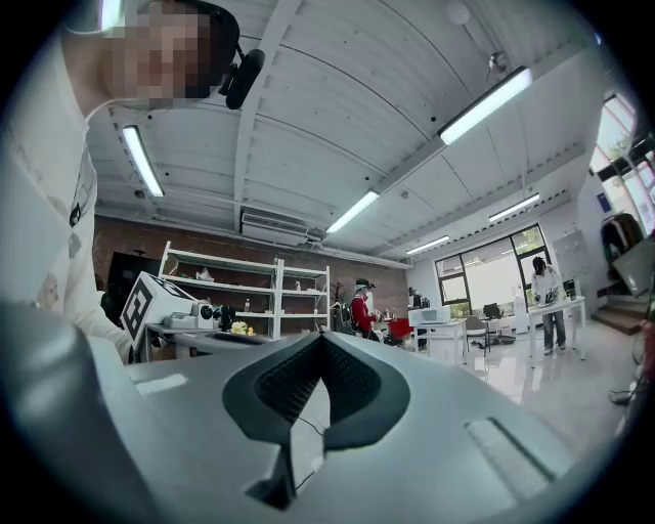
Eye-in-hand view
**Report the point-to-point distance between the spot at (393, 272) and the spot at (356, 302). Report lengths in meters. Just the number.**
3.73

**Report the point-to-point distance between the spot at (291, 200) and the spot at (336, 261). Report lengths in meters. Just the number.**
2.16

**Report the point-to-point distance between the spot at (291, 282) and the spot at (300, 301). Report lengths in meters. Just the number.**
0.46

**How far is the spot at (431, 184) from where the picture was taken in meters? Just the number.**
2.10

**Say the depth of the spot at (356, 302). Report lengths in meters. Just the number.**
2.09

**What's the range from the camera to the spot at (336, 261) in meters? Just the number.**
4.21

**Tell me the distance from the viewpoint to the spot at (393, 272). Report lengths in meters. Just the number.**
5.25

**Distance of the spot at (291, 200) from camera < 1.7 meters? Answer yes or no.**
no

